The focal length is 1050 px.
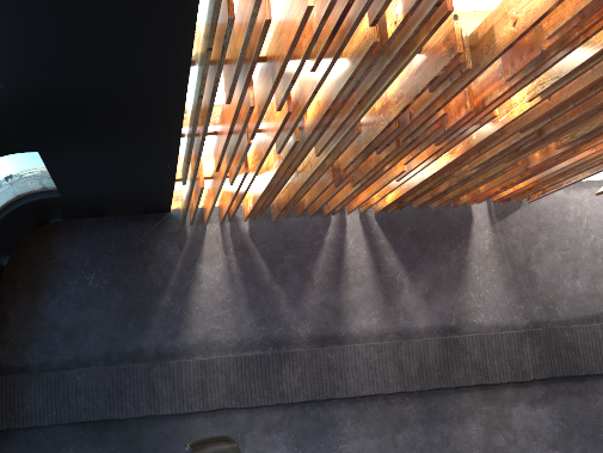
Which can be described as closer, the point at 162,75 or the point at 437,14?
the point at 437,14

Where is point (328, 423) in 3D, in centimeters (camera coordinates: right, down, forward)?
(24, 173, 973)

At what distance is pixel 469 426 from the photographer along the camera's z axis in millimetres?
9903

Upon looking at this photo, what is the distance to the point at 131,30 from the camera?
4.18m

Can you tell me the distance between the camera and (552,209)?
10281 mm

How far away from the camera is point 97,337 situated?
9.54 metres

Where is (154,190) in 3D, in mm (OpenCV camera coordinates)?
(-1154, -283, 8243)

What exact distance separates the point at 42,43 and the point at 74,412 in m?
5.75

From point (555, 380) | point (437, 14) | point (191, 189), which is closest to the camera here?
point (437, 14)

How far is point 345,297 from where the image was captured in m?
9.89

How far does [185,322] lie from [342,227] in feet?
5.54

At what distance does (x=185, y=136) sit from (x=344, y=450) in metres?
4.28

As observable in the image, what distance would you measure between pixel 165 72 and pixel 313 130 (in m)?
1.28

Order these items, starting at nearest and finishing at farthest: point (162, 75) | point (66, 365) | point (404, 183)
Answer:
point (162, 75), point (404, 183), point (66, 365)

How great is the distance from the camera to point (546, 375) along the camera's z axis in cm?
1003

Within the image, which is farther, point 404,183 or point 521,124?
point 404,183

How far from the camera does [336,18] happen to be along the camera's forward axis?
392cm

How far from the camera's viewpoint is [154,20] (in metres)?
4.09

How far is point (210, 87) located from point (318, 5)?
114cm

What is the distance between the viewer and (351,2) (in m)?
3.70

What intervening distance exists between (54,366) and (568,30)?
6.40 meters

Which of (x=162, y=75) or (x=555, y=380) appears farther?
(x=555, y=380)

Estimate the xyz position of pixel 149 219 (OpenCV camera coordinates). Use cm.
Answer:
(-140, -7, 973)
